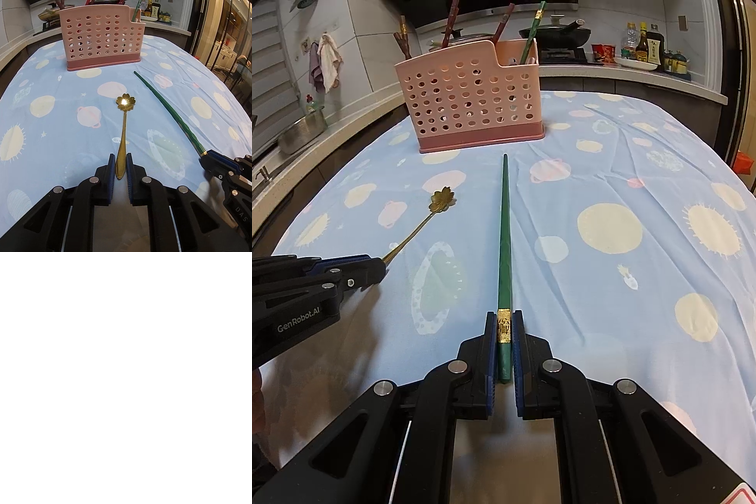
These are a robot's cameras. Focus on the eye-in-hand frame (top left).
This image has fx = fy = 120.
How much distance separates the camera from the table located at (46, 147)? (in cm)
12.7 cm, roughly.

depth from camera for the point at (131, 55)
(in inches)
Estimated at 10.1 in.

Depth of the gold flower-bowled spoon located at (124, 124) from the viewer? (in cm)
It's 15.8 cm away.

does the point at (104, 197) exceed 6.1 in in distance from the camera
No

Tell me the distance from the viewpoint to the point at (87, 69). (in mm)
Roughly 235 mm.

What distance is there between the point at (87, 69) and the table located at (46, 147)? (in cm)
About 18.9 cm apart.

